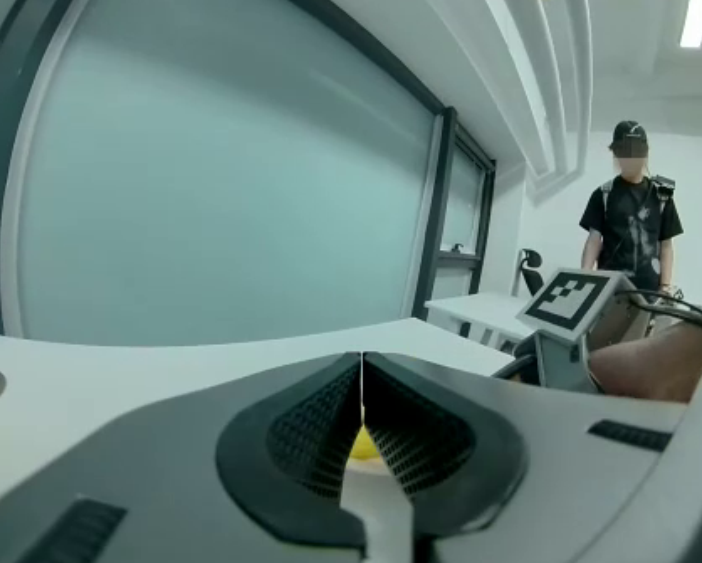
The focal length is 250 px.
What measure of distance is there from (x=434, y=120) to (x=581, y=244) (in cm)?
220.5

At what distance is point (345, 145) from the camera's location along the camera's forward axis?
84.9 cm

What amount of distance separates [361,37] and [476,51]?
2.000ft

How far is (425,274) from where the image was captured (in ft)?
4.32

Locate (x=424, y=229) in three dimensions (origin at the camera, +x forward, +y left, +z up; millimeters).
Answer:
(1288, -388, 270)

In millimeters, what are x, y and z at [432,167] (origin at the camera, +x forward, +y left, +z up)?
(1221, -439, 604)

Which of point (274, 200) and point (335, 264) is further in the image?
point (335, 264)

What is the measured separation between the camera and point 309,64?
653 mm

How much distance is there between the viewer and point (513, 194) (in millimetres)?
1698

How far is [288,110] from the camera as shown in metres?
0.67

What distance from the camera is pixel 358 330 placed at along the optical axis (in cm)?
51.3

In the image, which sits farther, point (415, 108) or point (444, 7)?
point (415, 108)

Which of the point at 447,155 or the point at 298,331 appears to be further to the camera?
the point at 447,155

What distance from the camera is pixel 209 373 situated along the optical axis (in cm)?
28.8

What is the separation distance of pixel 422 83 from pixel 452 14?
347mm

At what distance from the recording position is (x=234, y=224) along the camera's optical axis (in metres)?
0.67

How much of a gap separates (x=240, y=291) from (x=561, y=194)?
307.4 centimetres

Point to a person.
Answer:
[633,220]
